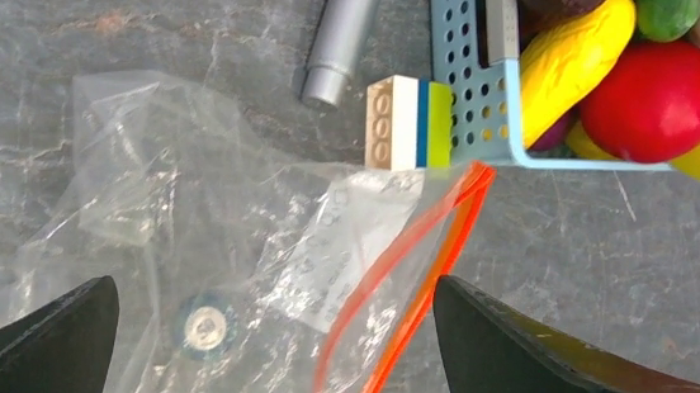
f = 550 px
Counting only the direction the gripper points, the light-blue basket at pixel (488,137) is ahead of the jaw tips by 18.5 cm.
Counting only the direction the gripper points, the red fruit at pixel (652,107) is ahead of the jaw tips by 18.6 cm.
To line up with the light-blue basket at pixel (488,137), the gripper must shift right.
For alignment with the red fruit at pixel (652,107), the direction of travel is right.
